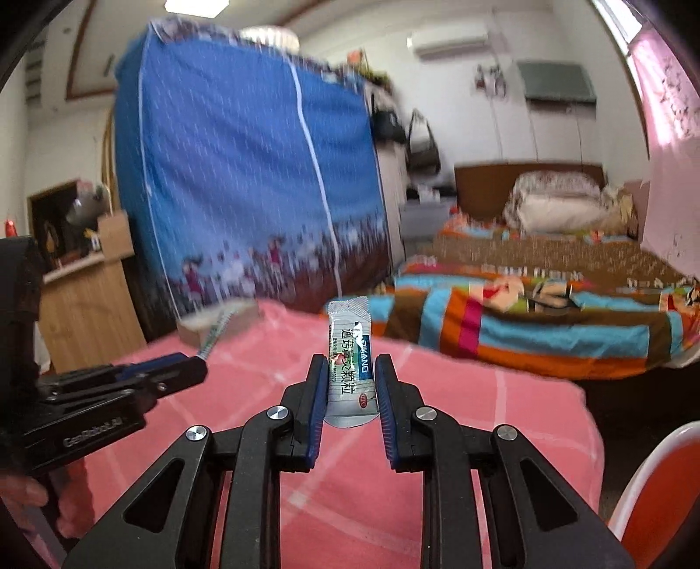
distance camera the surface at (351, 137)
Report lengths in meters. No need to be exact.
approx. 1.44 meters
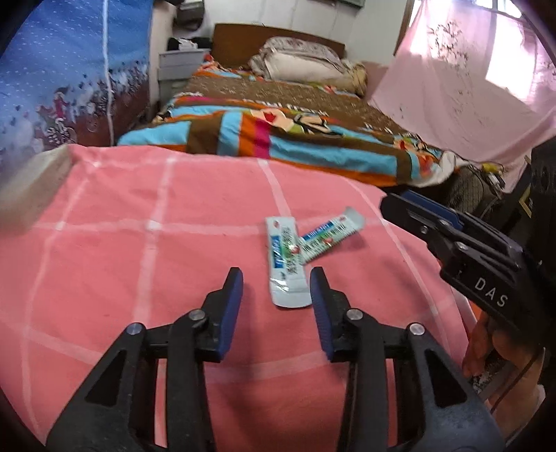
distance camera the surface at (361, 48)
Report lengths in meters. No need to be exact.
approx. 1.56 meters
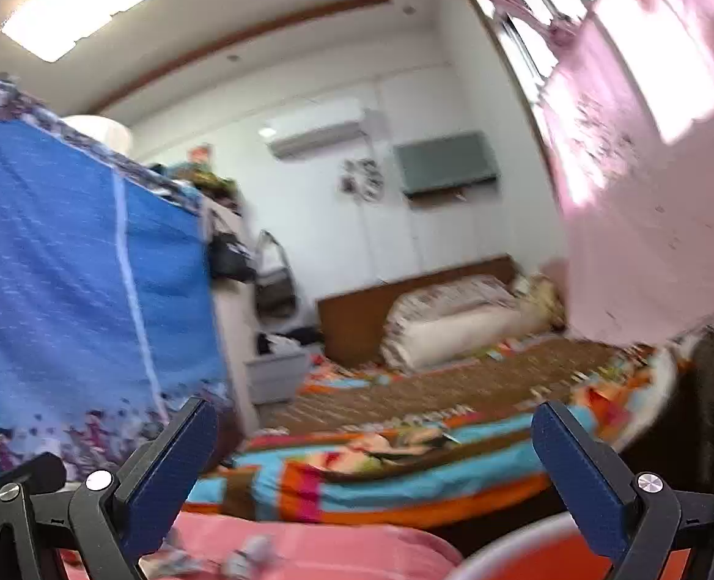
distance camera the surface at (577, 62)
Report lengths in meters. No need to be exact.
approx. 1.12 meters
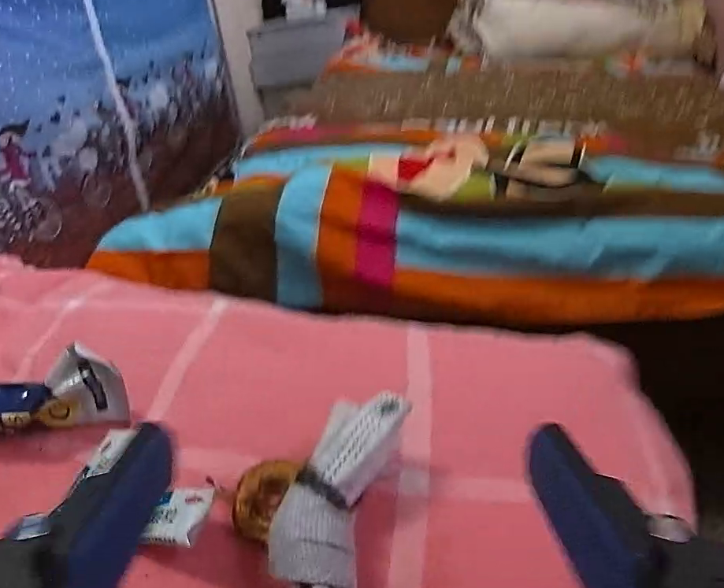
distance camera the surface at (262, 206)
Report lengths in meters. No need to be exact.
approx. 0.49 meters
